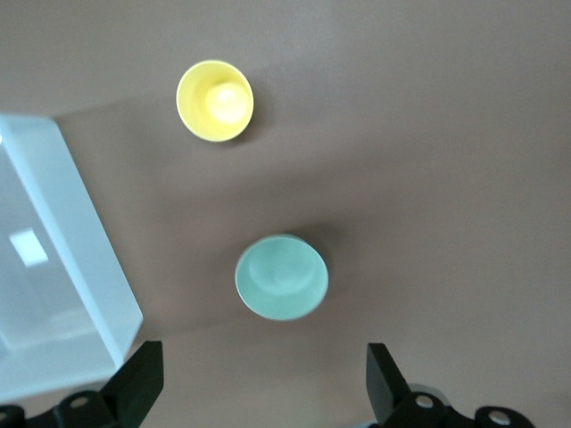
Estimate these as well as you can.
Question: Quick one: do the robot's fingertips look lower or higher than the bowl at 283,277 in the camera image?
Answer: Lower

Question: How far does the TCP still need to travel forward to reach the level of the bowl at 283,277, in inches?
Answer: Roughly 13.3 in

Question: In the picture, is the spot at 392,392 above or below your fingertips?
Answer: Below

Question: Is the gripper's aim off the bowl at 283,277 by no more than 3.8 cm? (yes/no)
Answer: No

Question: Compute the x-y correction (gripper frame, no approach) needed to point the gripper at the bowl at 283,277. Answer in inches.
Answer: Right: 0.1 in; down: 2.2 in

